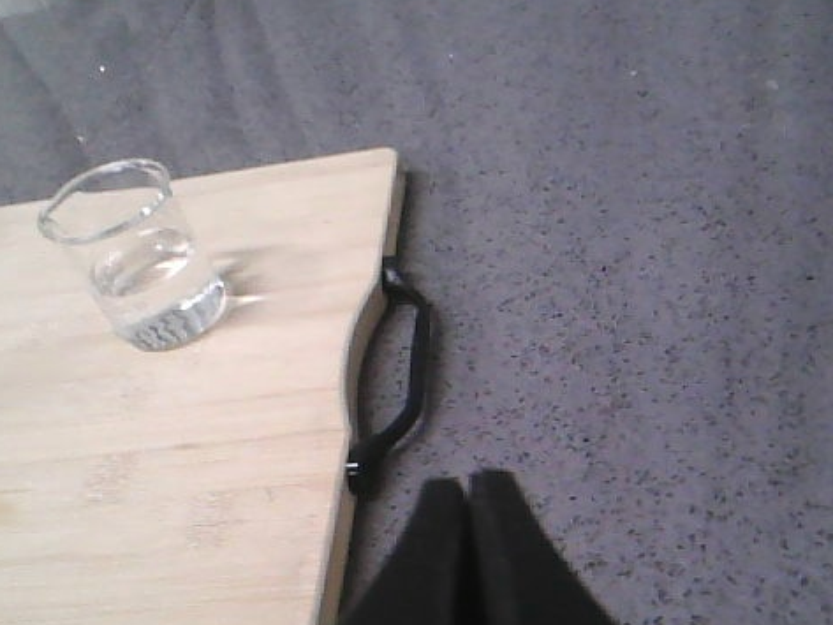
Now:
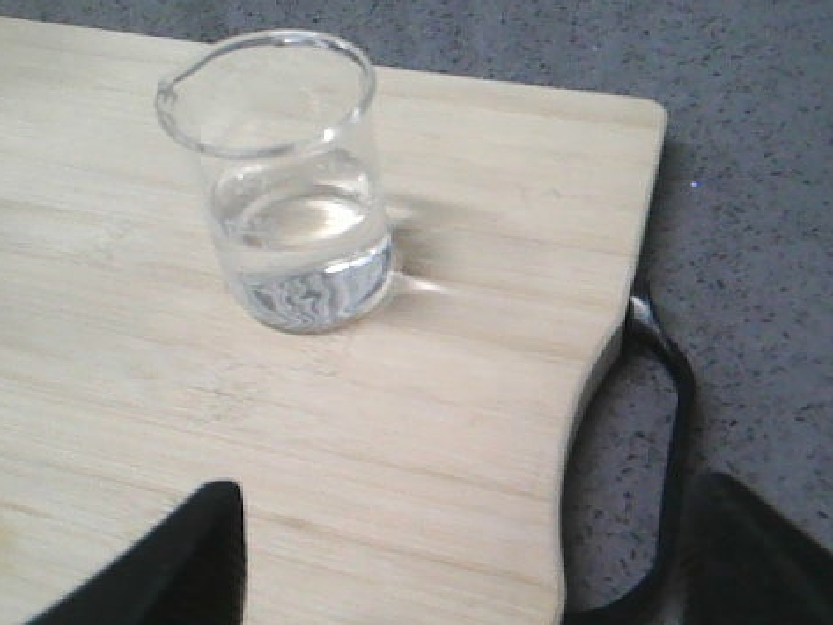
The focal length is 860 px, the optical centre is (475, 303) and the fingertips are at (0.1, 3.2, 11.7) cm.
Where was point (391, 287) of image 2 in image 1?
[227, 306]
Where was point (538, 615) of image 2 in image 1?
[334, 444]
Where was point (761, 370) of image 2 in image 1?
[477, 290]
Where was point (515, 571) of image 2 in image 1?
[319, 428]
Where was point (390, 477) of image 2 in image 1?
[240, 406]
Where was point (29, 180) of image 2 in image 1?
out of view
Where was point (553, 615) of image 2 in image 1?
[343, 441]
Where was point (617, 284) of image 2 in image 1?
[370, 261]
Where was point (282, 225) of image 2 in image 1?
[141, 281]
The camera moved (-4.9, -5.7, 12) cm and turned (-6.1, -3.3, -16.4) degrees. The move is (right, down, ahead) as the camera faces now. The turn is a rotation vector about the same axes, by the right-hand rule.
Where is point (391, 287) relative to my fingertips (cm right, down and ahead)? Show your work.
Same point in image 1: (227, 306)
Lens distortion: small
Without the rotation = (227, 306) rotated by (6.1, 3.3, 16.4) degrees = (299, 153)
Disparity in y = 153 - 287 = -134 px
Pixels from centre = 153 - 303 = -150 px
Depth = (focal length · move down - pixels from centre · move ahead) / disparity = (860 · (-5.7) - (-150) · 12) / (-134) = (-4902 - (-1800)) / (-134) = -3102 / (-134) = 23.1 cm
Right of the camera = (x - centre x) · depth / focal length = (391 - 475) · 23.1 / 860 = -2.3 cm
Down from the camera = (y - centre y) · depth / focal length = (287 - 303) · 23.1 / 860 = -0.4 cm
From the fingertips = (right, down, depth) - fingertips = (-2.3, -0.4, 23.1) - (0.1, 3.2, 11.7) = (-2.4, -3.6, 11.4) cm
Would the fingertips close on that exact spot? no
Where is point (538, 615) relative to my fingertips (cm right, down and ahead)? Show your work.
Same point in image 1: (334, 444)
Lens distortion: small
Without the rotation = (334, 444) rotated by (6.1, 3.3, 16.4) degrees = (364, 314)
Disparity in y = 314 - 615 = -301 px
Pixels from centre = 314 - 303 = 11 px
Depth = (focal length · move down - pixels from centre · move ahead) / disparity = (860 · (-5.7) - 11 · 12) / (-301) = (-4902 - 132) / (-301) = -5034 / (-301) = 16.7 cm
Right of the camera = (x - centre x) · depth / focal length = (538 - 475) · 16.7 / 860 = 1.2 cm
Down from the camera = (y - centre y) · depth / focal length = (615 - 303) · 16.7 / 860 = 6.1 cm
From the fingertips = (right, down, depth) - fingertips = (1.2, 6.1, 16.7) - (0.1, 3.2, 11.7) = (1.1, 2.9, 5.0) cm
Would the fingertips close on that exact spot? no
